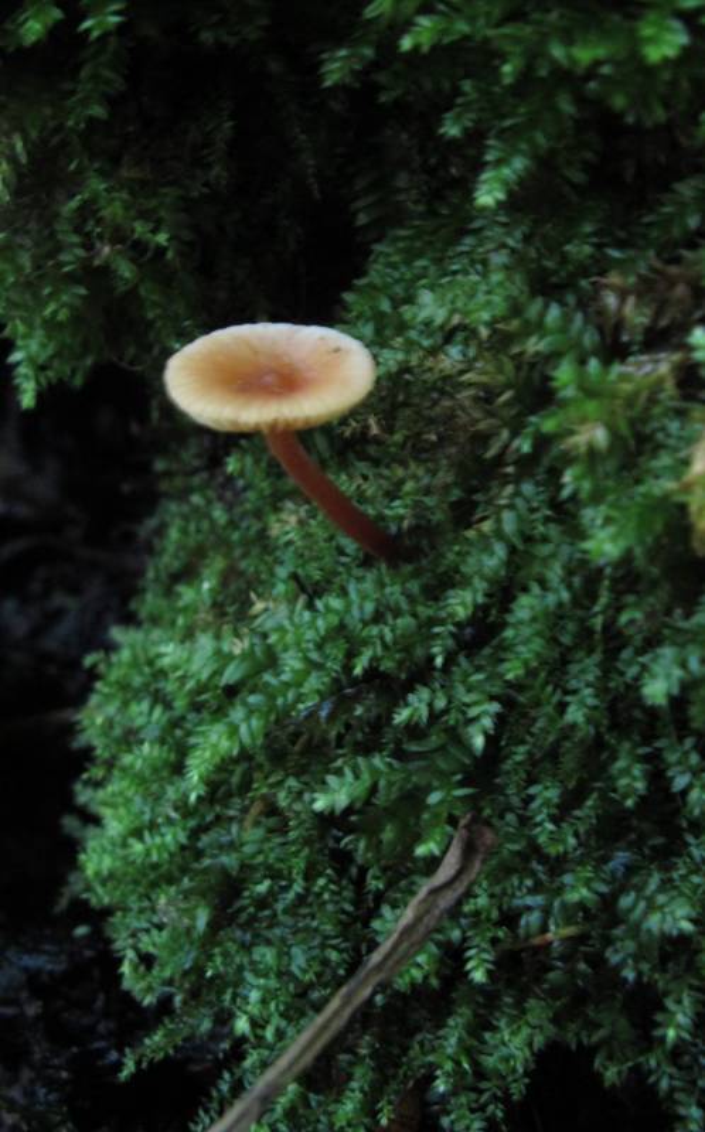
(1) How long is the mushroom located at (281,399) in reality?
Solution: 24 mm
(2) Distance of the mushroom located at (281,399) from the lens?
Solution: 130 mm
